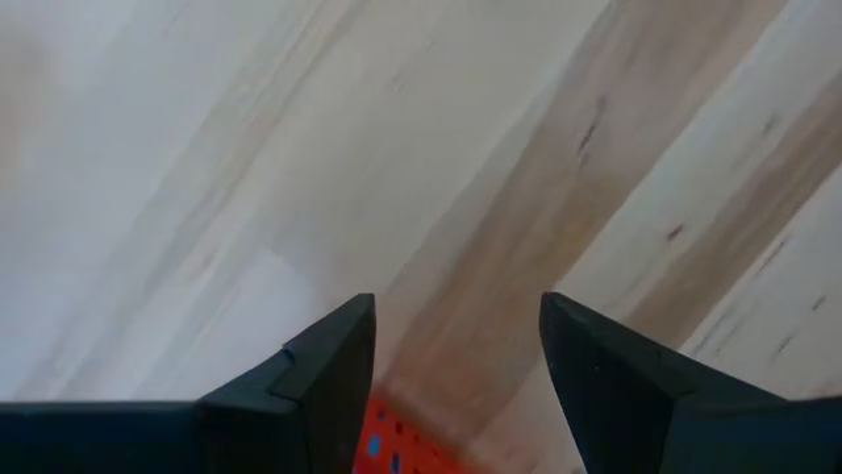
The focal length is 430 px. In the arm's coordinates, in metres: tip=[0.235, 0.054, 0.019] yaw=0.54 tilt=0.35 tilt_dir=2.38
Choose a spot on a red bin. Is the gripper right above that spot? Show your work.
Red bin: at (383, 441)
Going straight down, the gripper lands at: (464, 296)
Offset right in the picture ≈ -0.025 m
Offset up in the picture ≈ -0.043 m
Picture right, in the arm's axes = (cos(yaw), sin(yaw)) = (cos(0.54), sin(0.54)) = (0.858, 0.514)
Picture up, in the arm's axes = (-sin(yaw), cos(yaw)) = (-0.514, 0.858)
Move = offset right × picture right + offset up × picture up = -0.025 × (0.858, 0.514) + (-0.043) × (-0.514, 0.858) = (0.001, -0.050) m
Goal = tip + move = (0.235, 0.054) + (0.001, -0.050) = (0.236, 0.004) m
Length of the move = √(0.001² + (-0.050)²) = 0.050 m
Lined up (within 0.02 m)? 0.050 ≥ 0.02, so no
